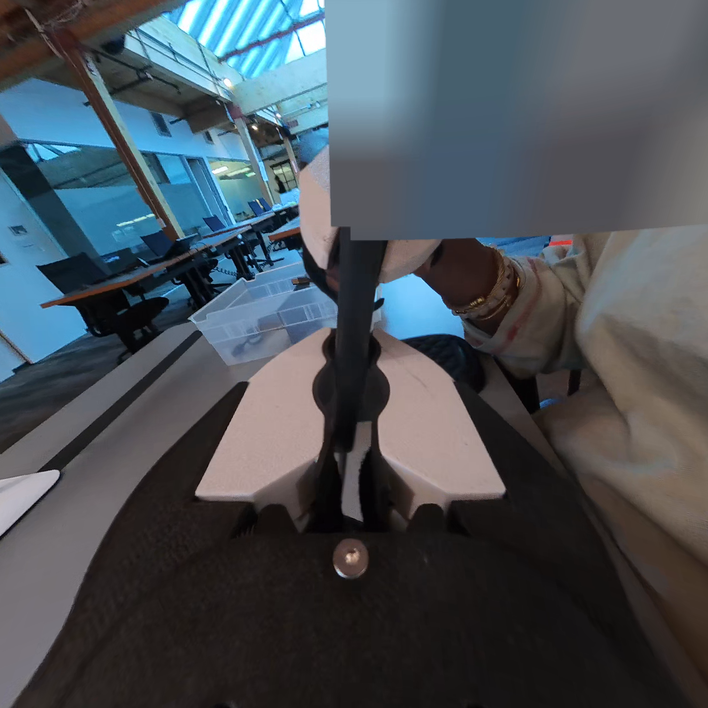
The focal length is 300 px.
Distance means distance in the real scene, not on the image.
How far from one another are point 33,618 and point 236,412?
0.315m

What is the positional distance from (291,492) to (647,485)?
0.195 m

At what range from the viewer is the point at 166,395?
49.4 cm

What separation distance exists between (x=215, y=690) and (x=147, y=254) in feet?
19.858

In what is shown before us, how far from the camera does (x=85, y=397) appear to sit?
58.4cm

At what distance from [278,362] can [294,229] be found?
1828 millimetres

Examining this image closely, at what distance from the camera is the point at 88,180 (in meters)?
4.535

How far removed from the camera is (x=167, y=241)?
12.740 feet

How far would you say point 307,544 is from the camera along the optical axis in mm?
51

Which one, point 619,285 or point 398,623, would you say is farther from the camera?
point 619,285

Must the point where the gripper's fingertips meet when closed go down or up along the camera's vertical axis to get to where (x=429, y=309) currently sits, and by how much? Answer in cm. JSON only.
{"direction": "up", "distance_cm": 6.5}

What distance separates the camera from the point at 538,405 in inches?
13.81

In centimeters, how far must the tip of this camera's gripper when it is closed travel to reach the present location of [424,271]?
14.5

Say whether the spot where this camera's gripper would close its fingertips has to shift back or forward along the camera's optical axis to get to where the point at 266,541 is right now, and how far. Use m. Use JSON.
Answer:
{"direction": "back", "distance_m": 0.092}

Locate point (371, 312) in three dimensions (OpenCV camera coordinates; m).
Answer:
(0.006, -0.014, 0.098)

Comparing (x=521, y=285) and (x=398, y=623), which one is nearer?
(x=398, y=623)

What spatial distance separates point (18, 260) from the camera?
3952 mm

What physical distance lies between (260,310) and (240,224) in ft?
15.213

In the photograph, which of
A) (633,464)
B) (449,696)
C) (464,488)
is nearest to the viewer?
(449,696)

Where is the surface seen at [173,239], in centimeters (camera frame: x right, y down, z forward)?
(-255.5, -162.9, 421.3)

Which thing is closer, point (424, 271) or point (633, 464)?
point (633, 464)

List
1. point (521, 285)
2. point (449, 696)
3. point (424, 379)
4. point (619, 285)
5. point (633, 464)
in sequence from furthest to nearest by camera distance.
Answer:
point (521, 285), point (619, 285), point (633, 464), point (424, 379), point (449, 696)

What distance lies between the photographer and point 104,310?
2.194 metres

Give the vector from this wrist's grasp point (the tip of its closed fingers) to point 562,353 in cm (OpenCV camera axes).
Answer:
(22.5, 0.9, 17.6)

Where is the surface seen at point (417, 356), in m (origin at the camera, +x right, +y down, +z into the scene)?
(0.023, 0.001, 0.106)

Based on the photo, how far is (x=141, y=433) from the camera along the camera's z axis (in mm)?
414

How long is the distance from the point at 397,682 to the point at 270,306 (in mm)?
442
